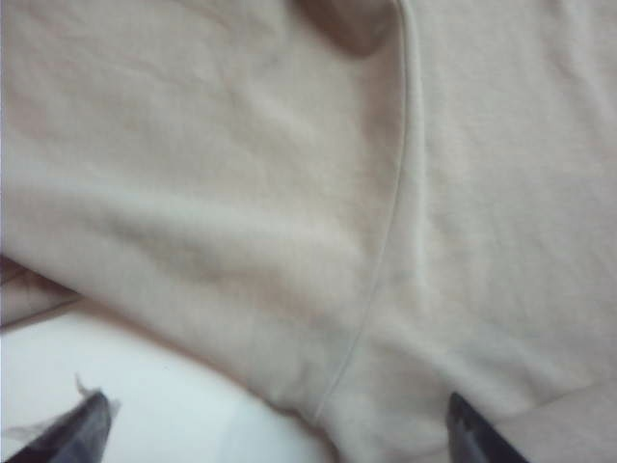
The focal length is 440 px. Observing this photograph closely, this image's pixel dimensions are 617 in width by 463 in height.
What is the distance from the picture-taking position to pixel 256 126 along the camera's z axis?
0.629 feet

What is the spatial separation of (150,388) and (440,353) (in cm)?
11.6

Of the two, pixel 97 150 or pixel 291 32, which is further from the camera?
pixel 291 32

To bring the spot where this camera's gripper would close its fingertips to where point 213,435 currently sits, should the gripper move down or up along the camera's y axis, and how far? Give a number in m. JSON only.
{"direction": "down", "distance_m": 0.038}

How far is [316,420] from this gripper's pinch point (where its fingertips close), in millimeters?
85

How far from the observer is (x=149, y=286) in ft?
0.56

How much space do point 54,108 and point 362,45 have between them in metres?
0.14

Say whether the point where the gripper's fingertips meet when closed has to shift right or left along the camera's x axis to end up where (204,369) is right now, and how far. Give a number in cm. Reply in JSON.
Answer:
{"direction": "left", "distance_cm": 3.3}

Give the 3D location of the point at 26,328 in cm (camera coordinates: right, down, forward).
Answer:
(-10.5, 3.5, 15.9)

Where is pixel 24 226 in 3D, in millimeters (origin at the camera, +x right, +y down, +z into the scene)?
(-110, -2, 166)

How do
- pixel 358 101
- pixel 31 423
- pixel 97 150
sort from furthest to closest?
1. pixel 358 101
2. pixel 97 150
3. pixel 31 423

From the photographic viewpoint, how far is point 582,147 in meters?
0.22

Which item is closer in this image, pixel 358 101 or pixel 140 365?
pixel 140 365

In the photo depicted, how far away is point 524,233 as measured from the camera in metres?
0.20

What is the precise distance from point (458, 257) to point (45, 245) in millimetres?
168

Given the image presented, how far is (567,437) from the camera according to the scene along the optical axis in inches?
7.46

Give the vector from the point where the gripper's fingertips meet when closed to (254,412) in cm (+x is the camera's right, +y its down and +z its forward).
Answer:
(-1.4, 3.1, 7.3)

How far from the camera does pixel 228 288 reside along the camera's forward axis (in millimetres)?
175

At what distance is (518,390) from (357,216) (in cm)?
10.2

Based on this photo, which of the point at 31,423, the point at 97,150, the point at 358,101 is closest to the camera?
the point at 31,423

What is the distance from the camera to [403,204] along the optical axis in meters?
0.20

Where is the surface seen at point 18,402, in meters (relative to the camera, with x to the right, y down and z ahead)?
(-0.105, 0.060, 0.154)

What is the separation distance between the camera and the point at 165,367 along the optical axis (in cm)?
16.5

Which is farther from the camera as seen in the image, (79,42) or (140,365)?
(79,42)

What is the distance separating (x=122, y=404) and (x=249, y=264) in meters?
0.07

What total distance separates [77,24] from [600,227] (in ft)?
0.83

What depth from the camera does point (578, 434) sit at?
19.1cm
